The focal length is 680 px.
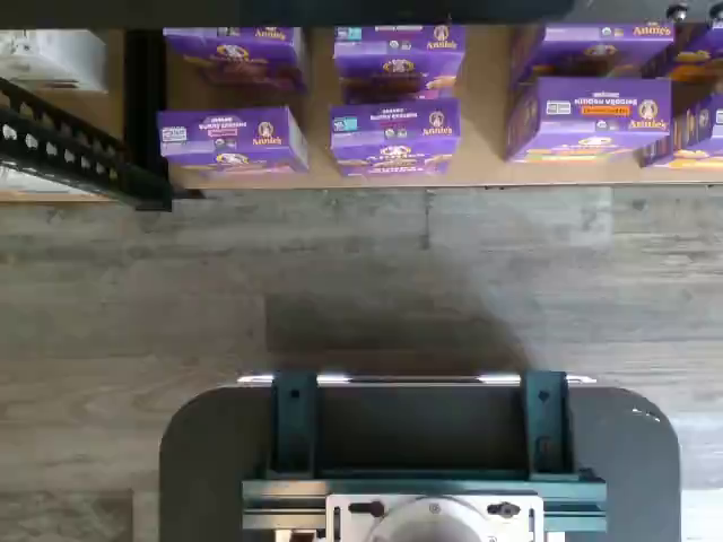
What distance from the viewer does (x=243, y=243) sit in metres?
1.010

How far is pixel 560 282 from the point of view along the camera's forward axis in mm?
996

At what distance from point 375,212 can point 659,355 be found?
46.1cm

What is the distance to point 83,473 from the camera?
1019mm

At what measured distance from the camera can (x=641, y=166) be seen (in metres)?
0.924

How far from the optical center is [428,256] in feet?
3.288

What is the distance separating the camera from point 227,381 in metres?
1.011

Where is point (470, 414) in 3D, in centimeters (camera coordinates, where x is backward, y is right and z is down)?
(-67.4, 9.8, 13.0)

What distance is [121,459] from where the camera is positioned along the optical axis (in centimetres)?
101.7

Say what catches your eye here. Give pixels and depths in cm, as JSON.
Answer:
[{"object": "low shelf", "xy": [475, 169], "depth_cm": 92.9}]

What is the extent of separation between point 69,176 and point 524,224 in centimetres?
61.1

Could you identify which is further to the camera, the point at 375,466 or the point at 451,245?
the point at 451,245

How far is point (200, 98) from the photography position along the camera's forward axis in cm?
92.4

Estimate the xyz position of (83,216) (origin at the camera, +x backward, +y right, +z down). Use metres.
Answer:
(-1.016, -0.427, -0.099)

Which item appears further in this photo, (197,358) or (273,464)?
(197,358)

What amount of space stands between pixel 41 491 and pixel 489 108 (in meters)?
0.856

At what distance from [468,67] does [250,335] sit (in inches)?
19.35

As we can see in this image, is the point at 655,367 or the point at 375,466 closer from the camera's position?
the point at 375,466
